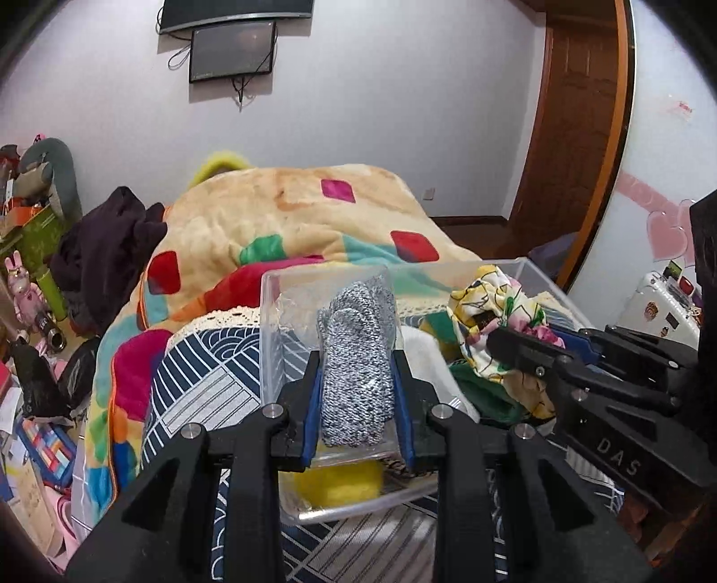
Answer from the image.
1. Tell me how much more distant point <515, 181> is than point <144, 189>. I need it in mm. Tell me briefly.
864 millimetres more distance.
2. Camera distance of point <207, 132>? I need it in mm. Tell me briefly.
Somewhere near 1031 millimetres.
3. Is point <293, 450> set back farther from the camera than the colourful fleece blanket at <287, 211>?
no
4. What's the camera's distance to the white cloth at <426, 359>? I need it in mm. Tell me briefly.
Looks like 147 millimetres.
